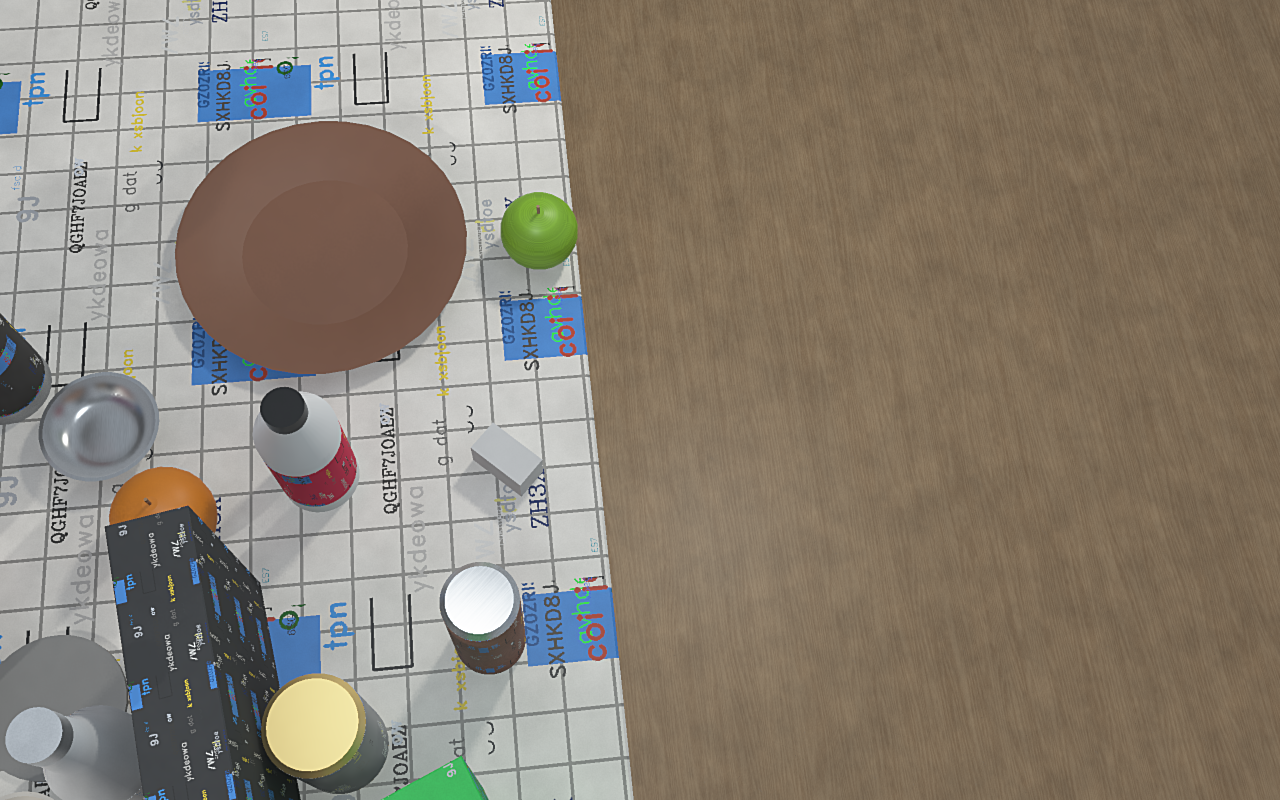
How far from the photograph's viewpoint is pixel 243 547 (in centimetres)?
97.0

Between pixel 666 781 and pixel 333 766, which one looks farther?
pixel 666 781

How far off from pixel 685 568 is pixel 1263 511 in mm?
933

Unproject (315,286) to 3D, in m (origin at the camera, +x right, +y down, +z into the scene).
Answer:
(-0.270, -0.094, 1.052)

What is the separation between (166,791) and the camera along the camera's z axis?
71.3 centimetres

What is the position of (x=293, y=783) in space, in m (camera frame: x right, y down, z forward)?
(-0.244, 0.270, 0.890)

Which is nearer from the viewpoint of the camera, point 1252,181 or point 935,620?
point 935,620

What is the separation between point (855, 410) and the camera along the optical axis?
6.709 ft

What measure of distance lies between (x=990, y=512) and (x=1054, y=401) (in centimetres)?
23.0

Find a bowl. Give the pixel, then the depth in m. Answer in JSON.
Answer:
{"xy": [98, 426], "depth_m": 0.996}

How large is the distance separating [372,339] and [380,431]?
0.077m

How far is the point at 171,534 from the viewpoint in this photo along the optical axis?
2.522 feet

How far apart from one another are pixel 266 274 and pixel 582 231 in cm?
112.4

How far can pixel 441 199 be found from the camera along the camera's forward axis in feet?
3.530

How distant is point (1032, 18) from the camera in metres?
2.364

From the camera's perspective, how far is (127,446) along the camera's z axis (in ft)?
3.252

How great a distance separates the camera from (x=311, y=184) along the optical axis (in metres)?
1.088

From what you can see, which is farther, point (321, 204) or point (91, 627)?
point (321, 204)
